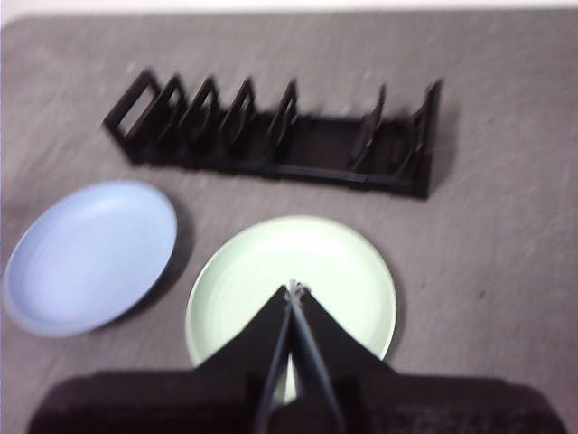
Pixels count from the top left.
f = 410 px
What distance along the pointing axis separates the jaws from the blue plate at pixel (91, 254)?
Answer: 32.1 cm
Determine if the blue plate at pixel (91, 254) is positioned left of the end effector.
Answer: yes
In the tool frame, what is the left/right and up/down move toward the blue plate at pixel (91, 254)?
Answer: left 24.1 cm / down 14.6 cm
